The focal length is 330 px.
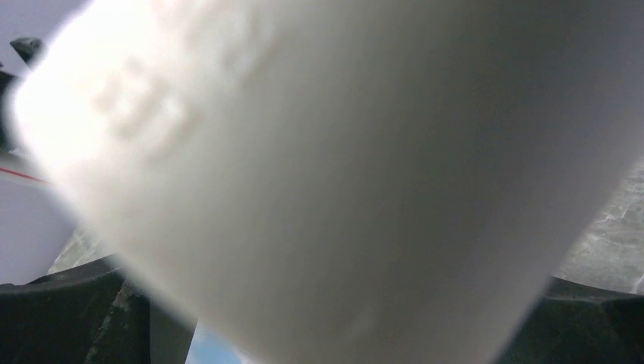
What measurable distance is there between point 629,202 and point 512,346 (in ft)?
0.901

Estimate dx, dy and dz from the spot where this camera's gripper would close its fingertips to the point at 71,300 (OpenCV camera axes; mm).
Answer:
(-45, 5, -85)

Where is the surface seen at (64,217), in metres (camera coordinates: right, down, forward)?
(-0.476, 0.066, 0.588)

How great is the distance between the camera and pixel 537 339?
6.1 cm

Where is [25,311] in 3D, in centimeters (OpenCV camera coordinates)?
(-5.1, 2.2, 5.5)

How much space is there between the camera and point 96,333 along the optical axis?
0.233 ft

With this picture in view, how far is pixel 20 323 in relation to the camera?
0.054m

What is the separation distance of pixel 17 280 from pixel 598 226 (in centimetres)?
82.8

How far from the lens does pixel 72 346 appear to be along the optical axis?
2.56 inches

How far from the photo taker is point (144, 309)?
0.294ft

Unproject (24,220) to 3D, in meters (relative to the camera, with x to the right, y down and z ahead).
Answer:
(-0.509, 0.067, 0.547)

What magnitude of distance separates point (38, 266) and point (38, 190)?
0.478ft

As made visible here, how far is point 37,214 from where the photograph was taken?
0.557 metres

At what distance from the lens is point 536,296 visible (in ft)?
0.201

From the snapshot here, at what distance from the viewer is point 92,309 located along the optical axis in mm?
70

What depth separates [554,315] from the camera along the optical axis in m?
0.056

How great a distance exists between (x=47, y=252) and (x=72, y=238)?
0.186 ft

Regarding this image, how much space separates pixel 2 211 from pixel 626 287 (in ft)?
2.604
